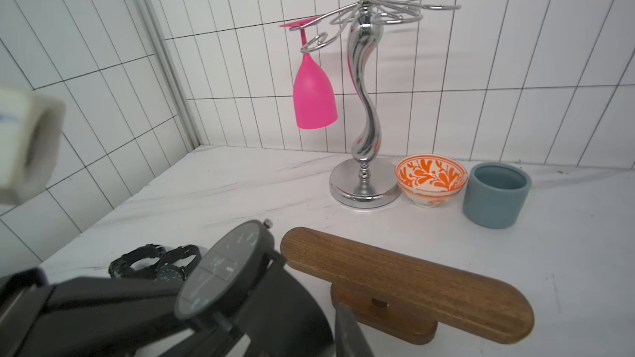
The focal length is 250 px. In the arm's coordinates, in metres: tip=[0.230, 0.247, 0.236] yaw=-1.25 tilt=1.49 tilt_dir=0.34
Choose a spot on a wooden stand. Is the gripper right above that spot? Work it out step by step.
Wooden stand: pixel (399, 292)
Spot straight below the gripper: (307, 322)
Error right in the image ~ 0.073 m
Error up in the image ~ 0.111 m
Image right, in the arm's axes = (cos(yaw), sin(yaw)) = (cos(-1.25), sin(-1.25)) = (0.315, -0.949)
Image up, in the arm's axes = (-sin(yaw), cos(yaw)) = (0.949, 0.315)
Move = error right * image right + error up * image up = 0.073 * (0.315, -0.949) + 0.111 * (0.949, 0.315) = (0.128, -0.034) m
Goal = tip + move = (0.230, 0.247) + (0.128, -0.034) = (0.358, 0.213) m
Distance to move = sqrt(0.128**2 + (-0.034)**2) = 0.132 m
Lined up (within 0.02 m)? 0.132 >= 0.02, so no
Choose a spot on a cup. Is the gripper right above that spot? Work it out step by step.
Cup: pixel (489, 203)
Spot straight below the gripper: (307, 322)
Error right in the image ~ 0.248 m
Error up in the image ~ 0.252 m
Image right, in the arm's axes = (cos(yaw), sin(yaw)) = (cos(-1.25), sin(-1.25)) = (0.315, -0.949)
Image up, in the arm's axes = (-sin(yaw), cos(yaw)) = (0.949, 0.315)
Move = error right * image right + error up * image up = 0.248 * (0.315, -0.949) + 0.252 * (0.949, 0.315) = (0.317, -0.156) m
Goal = tip + move = (0.230, 0.247) + (0.317, -0.156) = (0.547, 0.091) m
Distance to move = sqrt(0.317**2 + (-0.156)**2) = 0.353 m
Lined up (within 0.02 m)? 0.353 >= 0.02, so no
